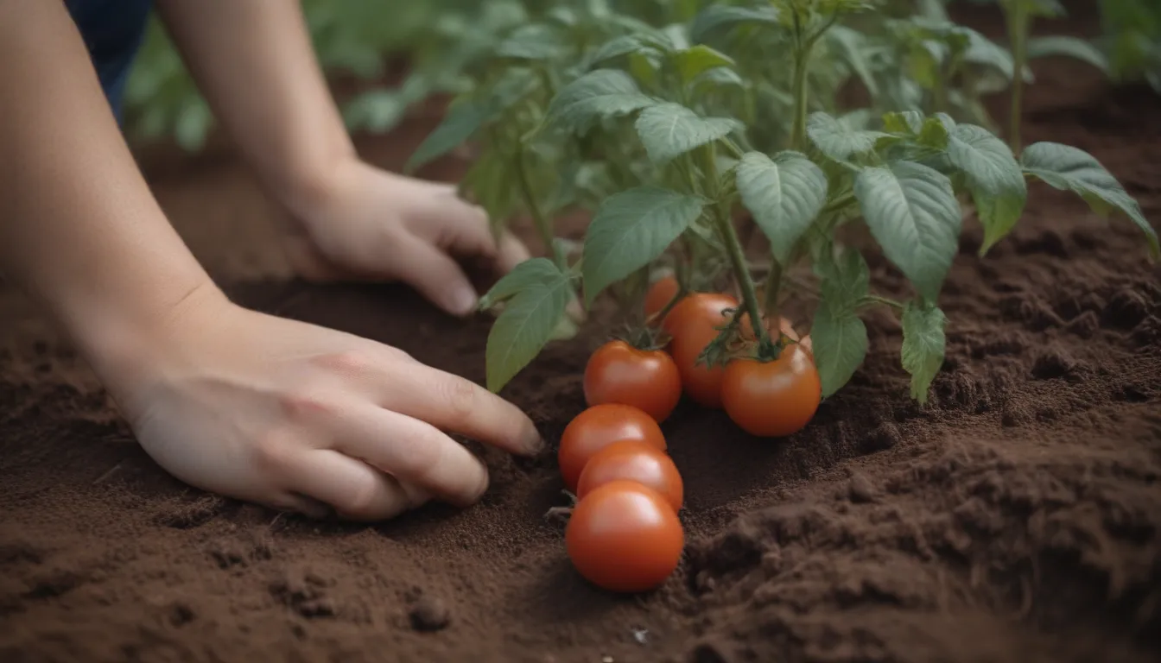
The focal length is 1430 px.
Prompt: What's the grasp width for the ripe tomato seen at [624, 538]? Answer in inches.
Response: 1.8 in

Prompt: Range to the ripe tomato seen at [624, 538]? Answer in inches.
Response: 22.1 in

